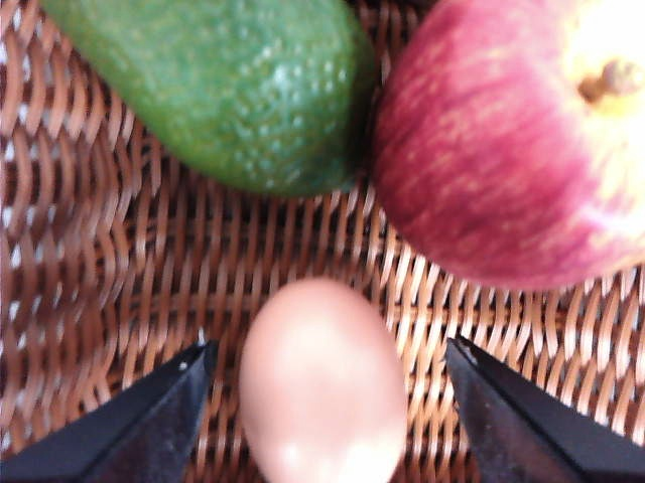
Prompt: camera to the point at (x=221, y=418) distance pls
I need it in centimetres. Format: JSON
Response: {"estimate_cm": 14.1}

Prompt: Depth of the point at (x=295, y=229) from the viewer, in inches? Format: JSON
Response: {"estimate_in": 5.5}

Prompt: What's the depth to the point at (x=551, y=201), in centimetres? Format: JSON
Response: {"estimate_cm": 7.4}

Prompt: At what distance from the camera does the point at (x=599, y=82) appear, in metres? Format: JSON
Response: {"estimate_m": 0.075}

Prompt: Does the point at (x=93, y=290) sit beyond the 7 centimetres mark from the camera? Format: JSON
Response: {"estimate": true}

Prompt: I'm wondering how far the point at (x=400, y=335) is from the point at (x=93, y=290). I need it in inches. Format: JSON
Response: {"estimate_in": 3.5}

